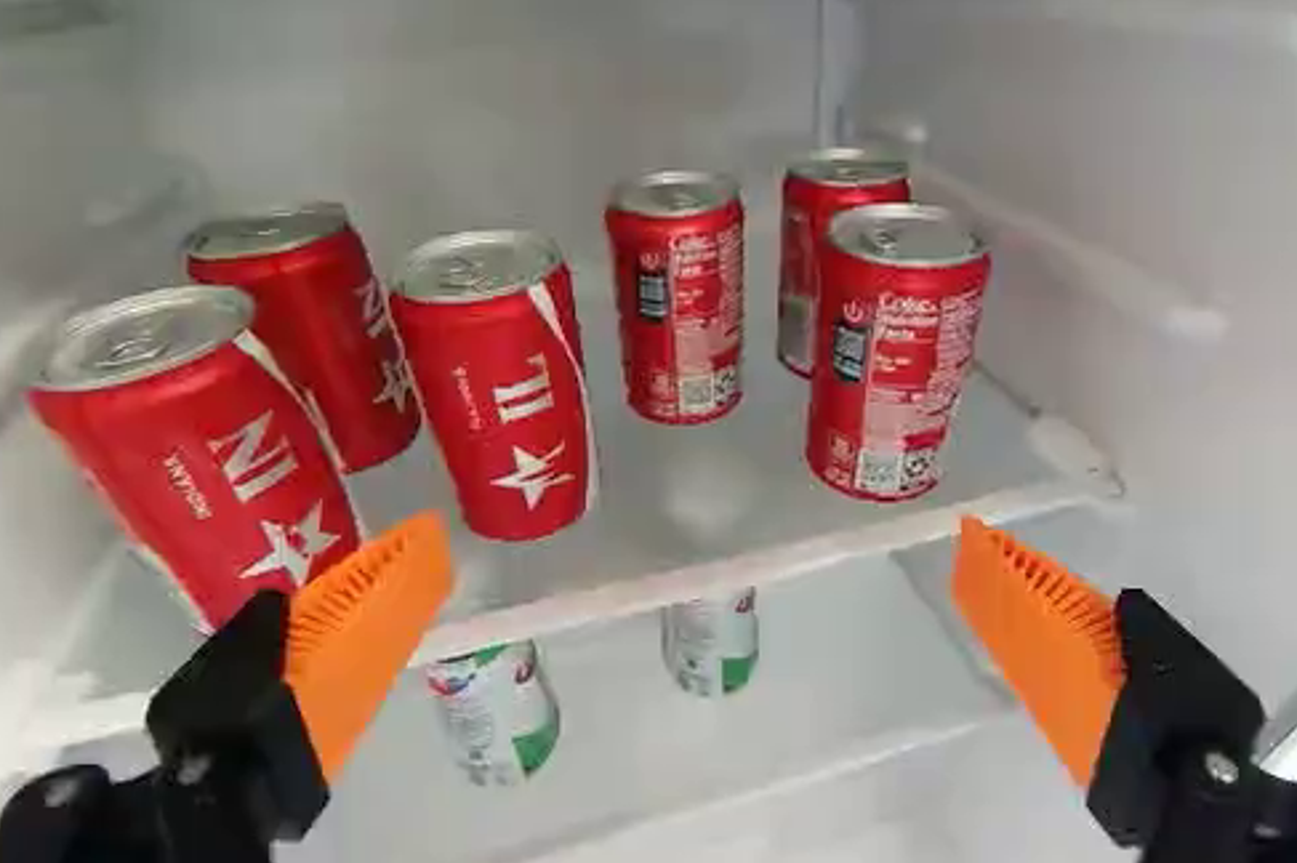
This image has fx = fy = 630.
- If the red metal drink can at (906, 273) stays put, does the green can at (499, 707) need a nudge closer to the camera or farther from the camera to meet it?
A: farther
B: closer
- B: closer
- The red metal drink can at (906, 273) stays put; if you carried the green can at (499, 707) there, would you move it right or left across the image?
A: right
B: left
- A: right
- Considering only width, is the red metal drink can at (906, 273) narrow enough to pass between fingers opened to 28 mm?
A: No
B: Yes
- A: No
